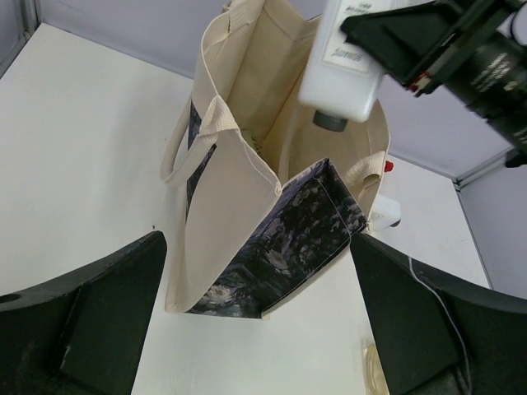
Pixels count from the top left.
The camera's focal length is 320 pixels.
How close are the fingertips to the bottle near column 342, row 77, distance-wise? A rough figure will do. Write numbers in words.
Eight inches

